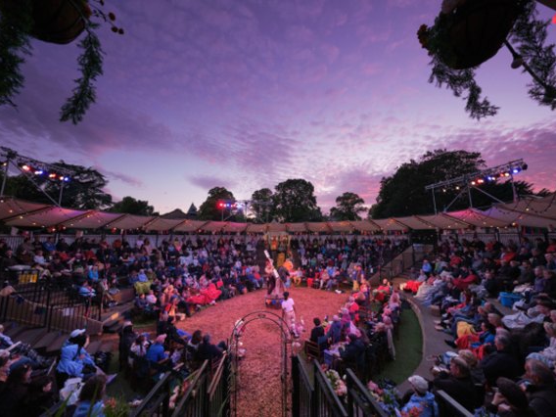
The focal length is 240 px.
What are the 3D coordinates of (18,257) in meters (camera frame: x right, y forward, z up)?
(-10.83, 10.04, -2.06)

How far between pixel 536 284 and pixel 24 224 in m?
20.3

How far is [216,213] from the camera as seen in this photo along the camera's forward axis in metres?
42.9

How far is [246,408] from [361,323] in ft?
19.4

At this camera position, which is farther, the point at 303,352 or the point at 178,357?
the point at 303,352

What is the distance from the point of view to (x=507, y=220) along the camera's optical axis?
41.1ft

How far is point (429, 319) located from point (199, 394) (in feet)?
31.5

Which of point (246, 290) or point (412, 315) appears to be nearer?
point (412, 315)

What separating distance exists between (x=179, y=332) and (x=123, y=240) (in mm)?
11179

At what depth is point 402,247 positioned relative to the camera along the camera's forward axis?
20248 millimetres

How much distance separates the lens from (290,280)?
17249 mm

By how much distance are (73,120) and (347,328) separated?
7.42 meters

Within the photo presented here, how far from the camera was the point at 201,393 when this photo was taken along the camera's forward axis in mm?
2748

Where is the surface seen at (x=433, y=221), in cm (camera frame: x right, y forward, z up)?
(1082, 1680, -93)

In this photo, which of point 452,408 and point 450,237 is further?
point 450,237

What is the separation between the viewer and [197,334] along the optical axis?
6.18m

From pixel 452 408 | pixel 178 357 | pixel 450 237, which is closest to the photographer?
pixel 452 408

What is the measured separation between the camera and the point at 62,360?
482 centimetres

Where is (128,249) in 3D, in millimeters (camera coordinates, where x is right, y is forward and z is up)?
(-9252, 14938, -2522)

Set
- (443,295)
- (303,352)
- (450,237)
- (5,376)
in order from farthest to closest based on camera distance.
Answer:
1. (450,237)
2. (443,295)
3. (303,352)
4. (5,376)

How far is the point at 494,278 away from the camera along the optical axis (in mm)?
8671

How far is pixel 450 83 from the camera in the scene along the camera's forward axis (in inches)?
91.9

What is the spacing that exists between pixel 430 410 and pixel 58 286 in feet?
38.4
